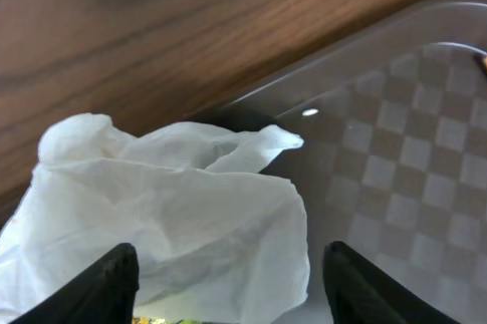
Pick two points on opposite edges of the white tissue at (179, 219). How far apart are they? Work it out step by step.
Actual size ≈ 10.1 cm
Opposite edges: (10, 219), (305, 219)
Size in the image = 305 - 10 = 295 px
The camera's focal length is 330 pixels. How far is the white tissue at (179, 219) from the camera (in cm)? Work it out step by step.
Depth = focal length × actual size / size in the image = 330 × 10.1 / 295 = 11.3 cm
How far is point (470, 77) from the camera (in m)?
0.140
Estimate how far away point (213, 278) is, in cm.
11.0
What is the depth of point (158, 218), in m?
0.108
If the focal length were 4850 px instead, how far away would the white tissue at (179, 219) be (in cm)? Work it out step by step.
Depth = focal length × actual size / size in the image = 4850 × 10.1 / 295 = 166.1 cm
